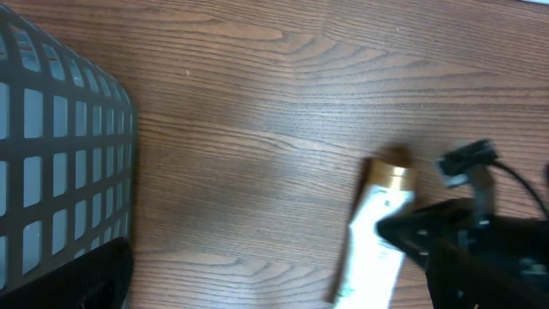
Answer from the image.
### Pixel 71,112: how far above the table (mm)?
Its height is 151 millimetres.

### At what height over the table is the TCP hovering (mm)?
I'd estimate 248 millimetres.

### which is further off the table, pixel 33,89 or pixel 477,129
It's pixel 33,89.

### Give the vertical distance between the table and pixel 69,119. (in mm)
Its height is 154 millimetres.

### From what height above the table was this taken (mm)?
The camera is at 340 millimetres.

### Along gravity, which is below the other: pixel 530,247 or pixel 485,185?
It's pixel 485,185.

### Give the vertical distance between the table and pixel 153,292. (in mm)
It's 0 millimetres up.

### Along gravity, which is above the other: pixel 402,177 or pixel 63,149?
Pixel 63,149 is higher.

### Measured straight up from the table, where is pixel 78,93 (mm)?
It's 142 millimetres up.

